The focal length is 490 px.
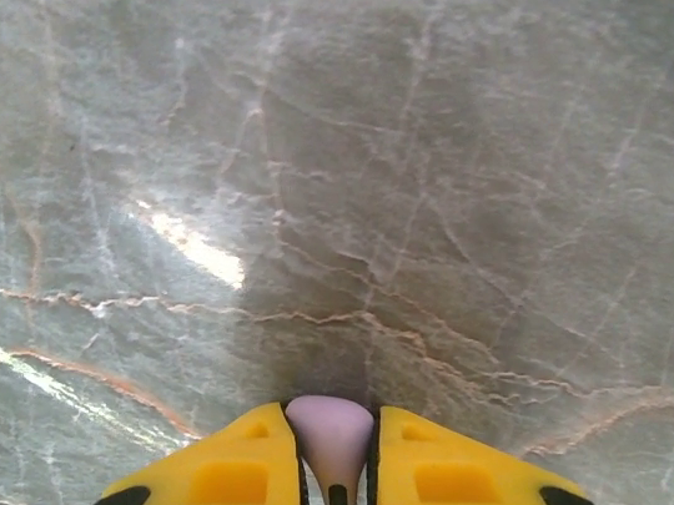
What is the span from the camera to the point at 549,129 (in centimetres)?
7.3

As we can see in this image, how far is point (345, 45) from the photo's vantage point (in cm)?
7.2

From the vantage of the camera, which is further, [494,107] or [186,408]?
[186,408]

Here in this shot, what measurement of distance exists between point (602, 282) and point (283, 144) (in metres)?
0.06

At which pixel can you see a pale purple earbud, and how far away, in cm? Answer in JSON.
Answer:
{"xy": [327, 428], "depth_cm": 8.4}

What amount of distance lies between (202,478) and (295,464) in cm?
1.3

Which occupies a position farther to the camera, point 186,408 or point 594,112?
point 186,408

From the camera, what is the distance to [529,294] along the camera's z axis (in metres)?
0.08

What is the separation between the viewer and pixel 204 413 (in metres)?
0.10

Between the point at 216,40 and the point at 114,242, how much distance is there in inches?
1.52

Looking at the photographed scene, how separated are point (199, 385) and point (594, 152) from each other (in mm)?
80

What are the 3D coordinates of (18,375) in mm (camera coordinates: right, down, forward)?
(-63, 24, 97)

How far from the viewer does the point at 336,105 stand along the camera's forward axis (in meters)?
0.07

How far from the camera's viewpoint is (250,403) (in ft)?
0.31

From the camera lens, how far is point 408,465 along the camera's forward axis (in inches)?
2.70

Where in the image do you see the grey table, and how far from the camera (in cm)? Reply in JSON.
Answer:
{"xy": [463, 203], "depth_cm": 7.7}

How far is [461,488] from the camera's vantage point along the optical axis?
0.231 ft

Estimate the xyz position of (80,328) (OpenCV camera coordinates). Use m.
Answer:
(-0.048, 0.014, 0.092)
